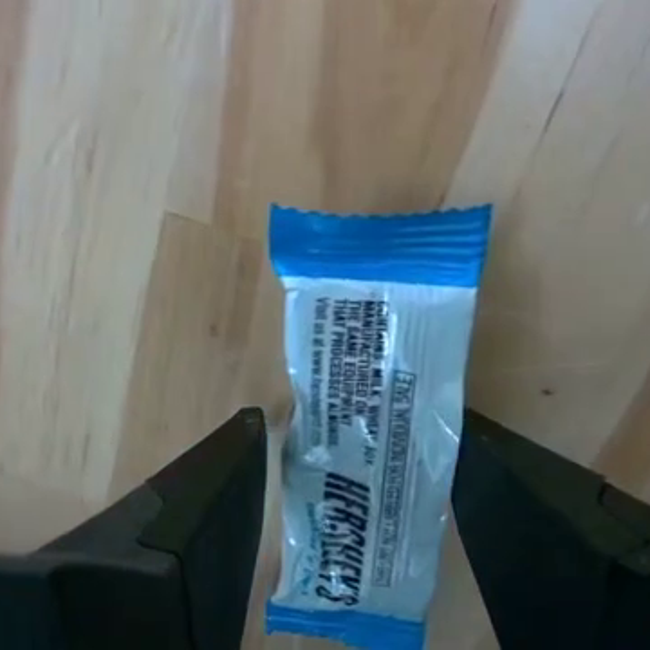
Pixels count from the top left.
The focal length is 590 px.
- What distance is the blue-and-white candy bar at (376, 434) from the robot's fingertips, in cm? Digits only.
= 1.5
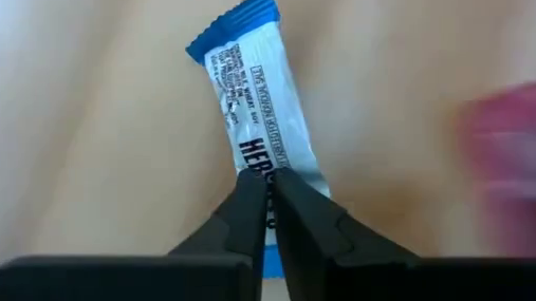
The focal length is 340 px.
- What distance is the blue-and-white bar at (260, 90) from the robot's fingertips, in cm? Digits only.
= 3.0
